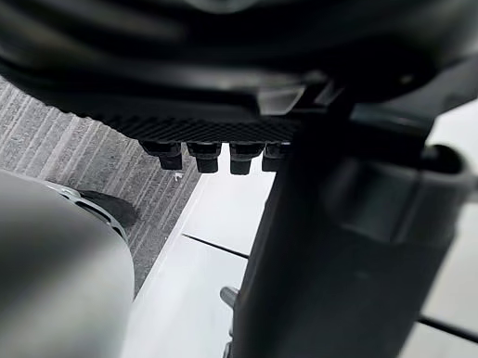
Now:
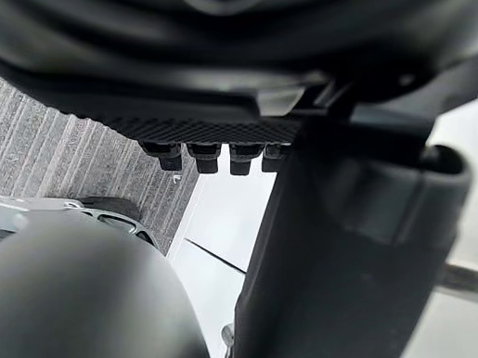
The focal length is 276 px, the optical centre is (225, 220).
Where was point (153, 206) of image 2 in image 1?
[153, 201]
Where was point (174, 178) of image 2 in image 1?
[175, 176]
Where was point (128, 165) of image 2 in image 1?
[132, 158]
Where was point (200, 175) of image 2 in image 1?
[201, 175]
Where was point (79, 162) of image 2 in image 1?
[83, 150]
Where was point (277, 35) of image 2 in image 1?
on the gripper
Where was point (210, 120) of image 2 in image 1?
on the gripper
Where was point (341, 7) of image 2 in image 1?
on the gripper
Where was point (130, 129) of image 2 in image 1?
on the gripper
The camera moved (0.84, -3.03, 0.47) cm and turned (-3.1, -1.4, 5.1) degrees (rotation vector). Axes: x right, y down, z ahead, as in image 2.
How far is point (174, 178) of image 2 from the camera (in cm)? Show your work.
Same point in image 1: (175, 176)
Lens distortion: small
Without the rotation = (175, 176) rotated by (3.1, 1.4, -5.1) degrees = (177, 165)
Shift in y = 165 - 178 = -13 px
Pixels from centre = 165 - 220 = -55 px
Depth = (focal length * move down - pixels from centre * move ahead) / shift = (276 * (-3.03) - (-55) * 0.47) / (-13) = (-836.28 - (-25.85)) / (-13) = -810.43 / (-13) = 62.3 cm
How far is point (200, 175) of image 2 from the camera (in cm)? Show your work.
Same point in image 1: (201, 175)
Lens distortion: small
Without the rotation = (201, 175) rotated by (3.1, 1.4, -5.1) degrees = (203, 162)
Shift in y = 162 - 175 = -13 px
Pixels from centre = 162 - 220 = -58 px
Depth = (focal length * move down - pixels from centre * move ahead) / shift = (276 * (-3.03) - (-58) * 0.47) / (-13) = (-836.28 - (-27.26)) / (-13) = -809.02 / (-13) = 62.2 cm
